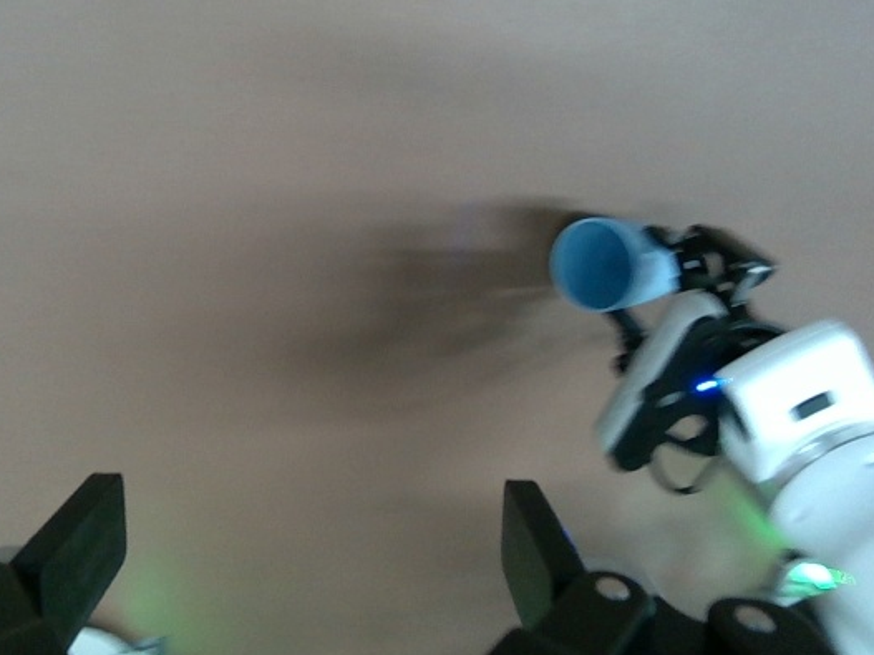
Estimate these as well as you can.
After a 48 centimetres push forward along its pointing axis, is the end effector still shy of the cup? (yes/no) No.
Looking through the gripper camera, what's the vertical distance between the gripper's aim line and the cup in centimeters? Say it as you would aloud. Up by four centimetres.
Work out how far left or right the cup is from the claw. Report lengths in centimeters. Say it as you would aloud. Right by twenty-one centimetres.
